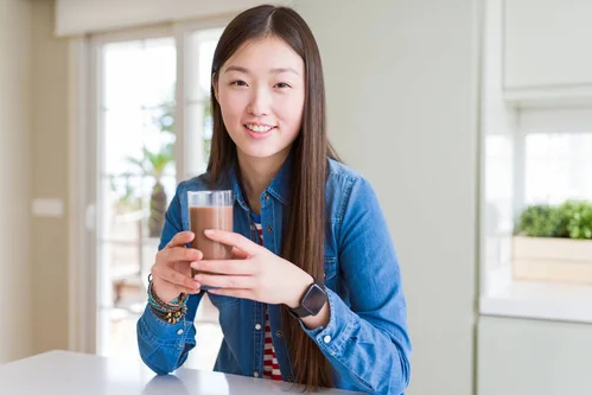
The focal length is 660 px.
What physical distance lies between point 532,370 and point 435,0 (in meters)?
1.27

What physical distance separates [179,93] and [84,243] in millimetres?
1048

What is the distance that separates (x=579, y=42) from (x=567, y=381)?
1.14 metres

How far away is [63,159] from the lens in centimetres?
371

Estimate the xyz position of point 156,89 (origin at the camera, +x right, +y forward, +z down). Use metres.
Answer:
(-0.74, 3.49, -0.57)

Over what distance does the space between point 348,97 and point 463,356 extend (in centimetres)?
99

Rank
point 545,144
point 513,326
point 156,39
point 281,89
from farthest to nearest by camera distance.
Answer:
point 156,39
point 545,144
point 513,326
point 281,89

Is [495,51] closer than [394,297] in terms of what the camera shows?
No

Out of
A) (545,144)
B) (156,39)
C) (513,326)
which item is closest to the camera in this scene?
(513,326)

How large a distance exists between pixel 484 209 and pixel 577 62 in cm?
62

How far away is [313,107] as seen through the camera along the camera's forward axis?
1224 mm

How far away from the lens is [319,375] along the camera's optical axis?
1.23 metres

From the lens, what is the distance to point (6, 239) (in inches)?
143

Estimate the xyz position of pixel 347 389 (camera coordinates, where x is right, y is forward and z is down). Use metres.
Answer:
(0.10, 1.30, 0.38)

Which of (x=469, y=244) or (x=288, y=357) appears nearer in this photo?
(x=288, y=357)

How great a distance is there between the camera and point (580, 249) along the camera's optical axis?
2518 mm

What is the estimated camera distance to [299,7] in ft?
8.25

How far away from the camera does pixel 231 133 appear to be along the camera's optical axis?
47.9 inches

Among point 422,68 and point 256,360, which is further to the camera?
point 422,68

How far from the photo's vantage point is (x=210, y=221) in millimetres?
1074

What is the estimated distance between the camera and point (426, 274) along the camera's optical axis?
2268 mm

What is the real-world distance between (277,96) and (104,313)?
284cm

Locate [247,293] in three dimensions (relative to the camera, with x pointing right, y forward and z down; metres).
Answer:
(-0.08, 1.04, 0.15)
